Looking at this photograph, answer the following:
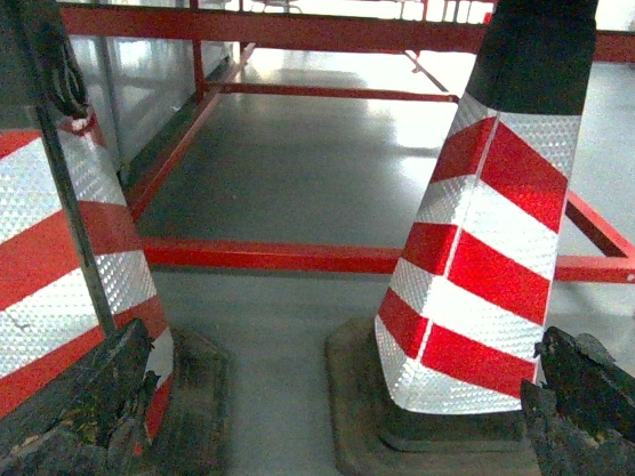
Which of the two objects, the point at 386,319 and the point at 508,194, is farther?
the point at 386,319

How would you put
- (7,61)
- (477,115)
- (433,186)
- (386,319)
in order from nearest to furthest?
1. (7,61)
2. (477,115)
3. (433,186)
4. (386,319)

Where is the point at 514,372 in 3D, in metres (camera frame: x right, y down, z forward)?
(0.266, 0.183, 0.627)

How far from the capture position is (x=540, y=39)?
0.457 m

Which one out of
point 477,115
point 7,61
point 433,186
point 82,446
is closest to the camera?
point 82,446

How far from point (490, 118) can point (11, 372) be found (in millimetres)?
557

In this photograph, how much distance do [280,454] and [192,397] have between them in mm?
157

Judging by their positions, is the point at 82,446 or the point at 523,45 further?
the point at 523,45

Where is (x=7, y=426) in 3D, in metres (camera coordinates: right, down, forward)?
(-0.046, 0.028, 0.068)

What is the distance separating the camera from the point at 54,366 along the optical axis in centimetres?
46.8

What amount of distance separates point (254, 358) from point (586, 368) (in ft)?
2.626

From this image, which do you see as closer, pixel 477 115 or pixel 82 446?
pixel 82 446

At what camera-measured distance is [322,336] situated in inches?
35.58

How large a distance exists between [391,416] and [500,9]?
0.541 meters

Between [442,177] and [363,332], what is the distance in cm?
40.6

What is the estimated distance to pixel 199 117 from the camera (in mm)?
1640

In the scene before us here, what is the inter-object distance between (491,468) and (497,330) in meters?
0.218

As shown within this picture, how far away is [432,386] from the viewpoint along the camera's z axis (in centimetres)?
62.8

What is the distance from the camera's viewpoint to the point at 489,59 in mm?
498

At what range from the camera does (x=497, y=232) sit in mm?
537

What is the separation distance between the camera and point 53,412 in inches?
2.79

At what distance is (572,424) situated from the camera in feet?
0.283

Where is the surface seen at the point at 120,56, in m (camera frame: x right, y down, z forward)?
(-0.540, -0.499, 1.254)
